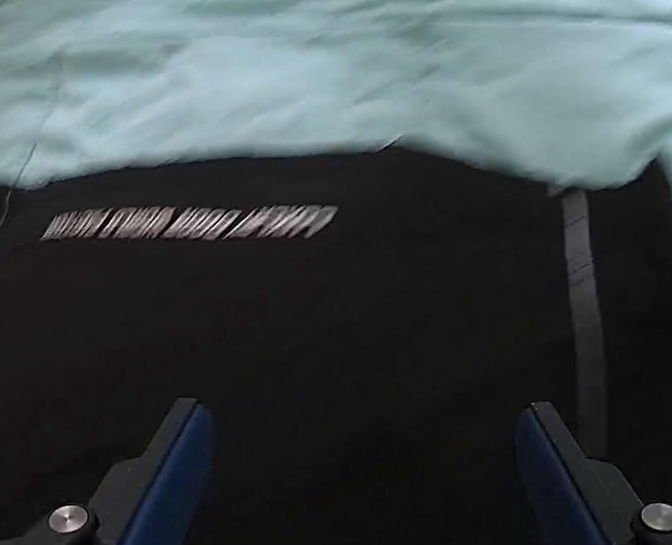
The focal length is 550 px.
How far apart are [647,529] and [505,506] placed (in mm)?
144

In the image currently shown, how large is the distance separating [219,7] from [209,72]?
0.09 meters

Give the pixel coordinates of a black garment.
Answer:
(298, 387)

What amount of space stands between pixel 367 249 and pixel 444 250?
0.04 meters

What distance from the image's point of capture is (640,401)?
0.20 m

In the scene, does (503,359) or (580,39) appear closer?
(503,359)

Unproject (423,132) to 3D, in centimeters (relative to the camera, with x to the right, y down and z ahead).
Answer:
(5.2, -8.4, 32.1)

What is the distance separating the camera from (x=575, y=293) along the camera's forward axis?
0.770ft

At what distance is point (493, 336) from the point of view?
0.768 ft

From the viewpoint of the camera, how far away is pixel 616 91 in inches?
11.28

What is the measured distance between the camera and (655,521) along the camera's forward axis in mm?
68

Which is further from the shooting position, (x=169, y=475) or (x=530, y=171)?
(x=530, y=171)

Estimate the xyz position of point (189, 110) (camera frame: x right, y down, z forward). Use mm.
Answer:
(-114, -124, 402)

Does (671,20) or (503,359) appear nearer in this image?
(503,359)

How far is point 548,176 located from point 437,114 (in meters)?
0.08

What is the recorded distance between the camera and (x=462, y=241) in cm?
25.8

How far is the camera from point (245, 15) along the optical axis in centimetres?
43.4

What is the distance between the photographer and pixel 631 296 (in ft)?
0.74
